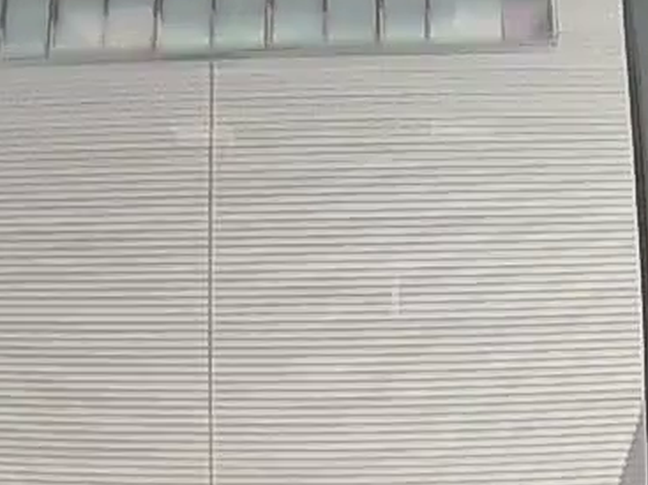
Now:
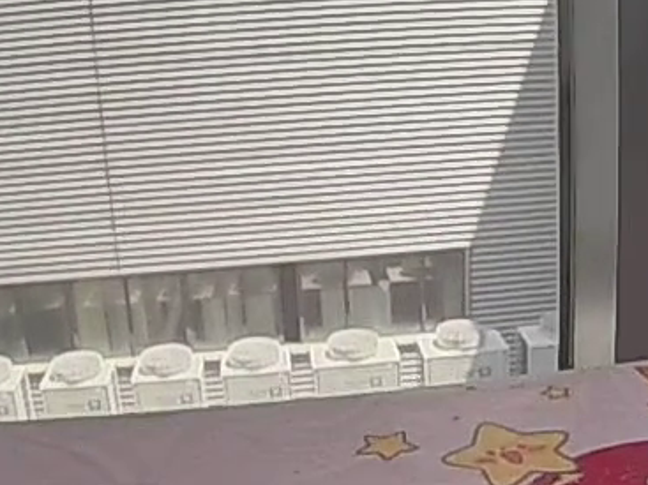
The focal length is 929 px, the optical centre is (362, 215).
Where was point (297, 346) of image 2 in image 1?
out of view
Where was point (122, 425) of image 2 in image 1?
out of view
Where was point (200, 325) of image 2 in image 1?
out of view
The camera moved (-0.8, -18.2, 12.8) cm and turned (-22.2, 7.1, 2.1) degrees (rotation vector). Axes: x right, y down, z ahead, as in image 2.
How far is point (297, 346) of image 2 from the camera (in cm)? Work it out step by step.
Match in image 1: out of view, so can't triangulate
Estimated depth: about 107.6 cm
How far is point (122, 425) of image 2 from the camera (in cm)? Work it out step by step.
Match in image 1: out of view, so can't triangulate
Estimated depth: about 62.7 cm
